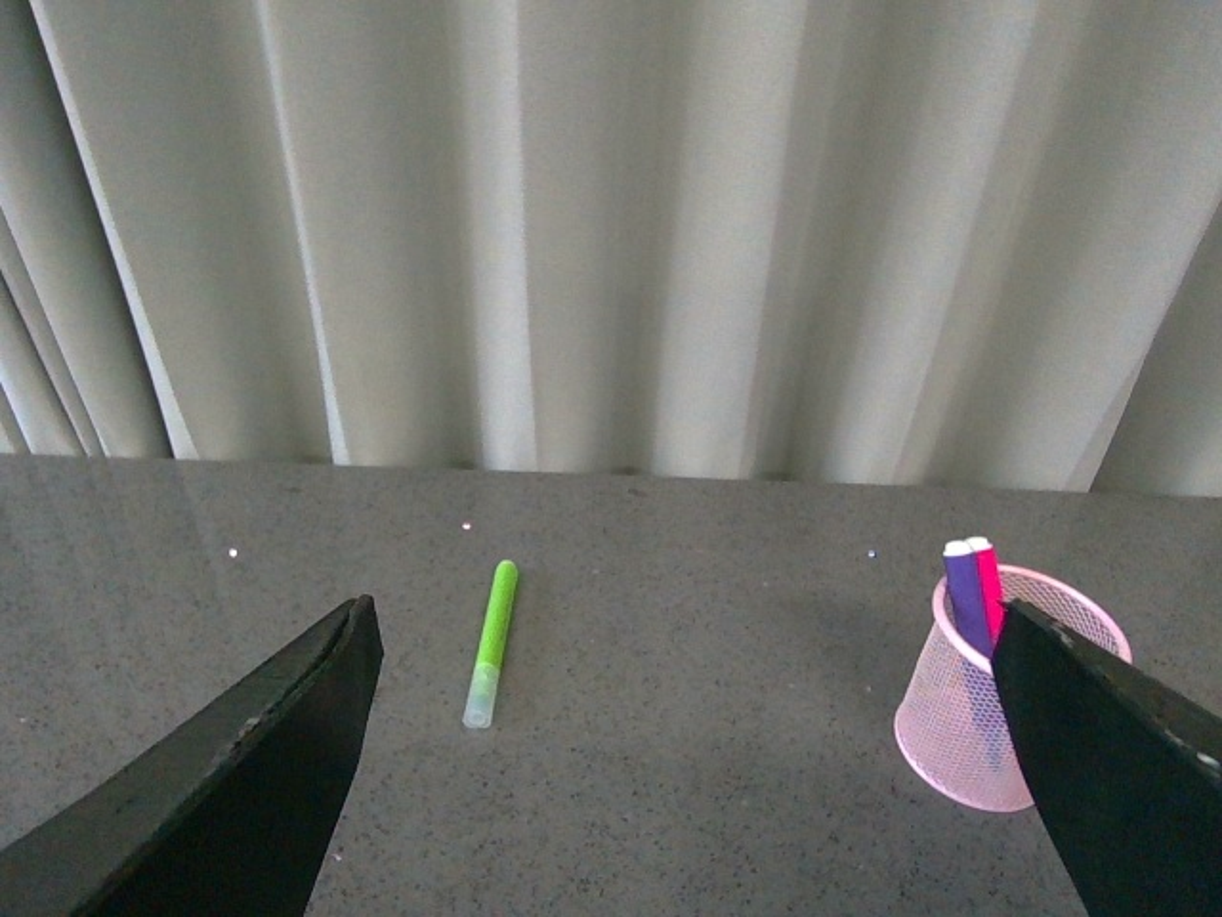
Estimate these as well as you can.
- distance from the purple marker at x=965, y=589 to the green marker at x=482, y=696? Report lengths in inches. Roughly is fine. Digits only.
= 11
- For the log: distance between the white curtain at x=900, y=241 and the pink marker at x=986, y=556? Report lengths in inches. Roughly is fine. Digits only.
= 11
